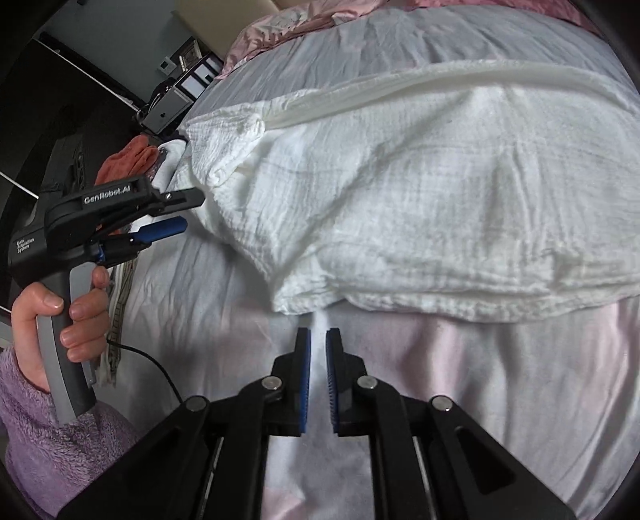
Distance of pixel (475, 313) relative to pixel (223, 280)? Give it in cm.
22.0cm
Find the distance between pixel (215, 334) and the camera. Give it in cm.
21.7cm
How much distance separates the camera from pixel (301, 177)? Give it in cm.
20.8cm
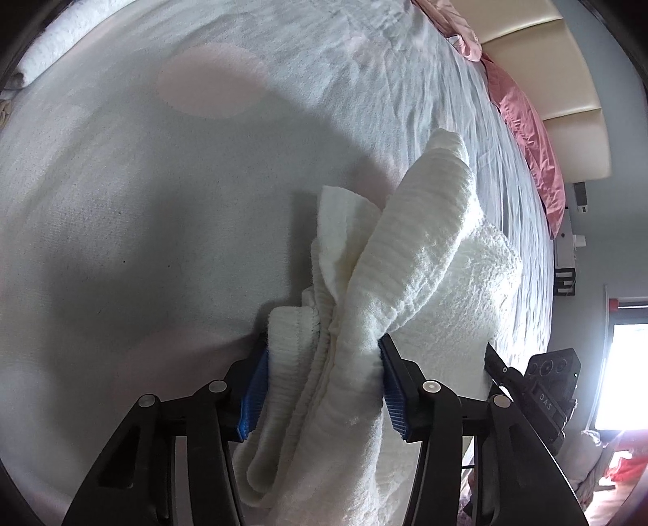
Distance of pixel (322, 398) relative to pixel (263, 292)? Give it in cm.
5.8cm
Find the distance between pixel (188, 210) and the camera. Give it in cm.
10.2cm
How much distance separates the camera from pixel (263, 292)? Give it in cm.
12.0cm
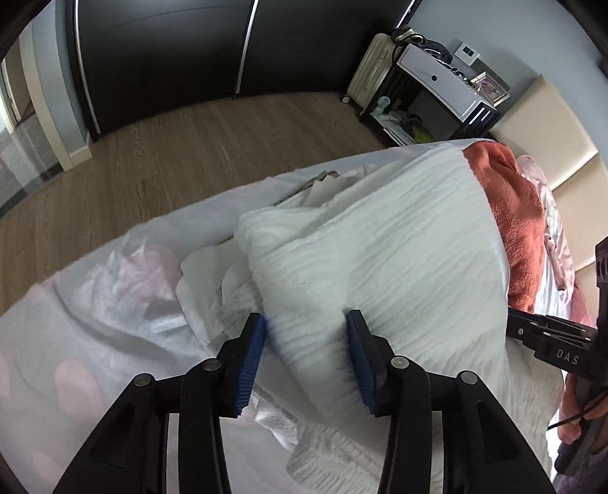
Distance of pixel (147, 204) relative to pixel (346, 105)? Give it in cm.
133.3cm
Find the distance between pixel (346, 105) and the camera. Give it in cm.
139.4cm
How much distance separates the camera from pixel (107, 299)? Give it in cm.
18.5cm
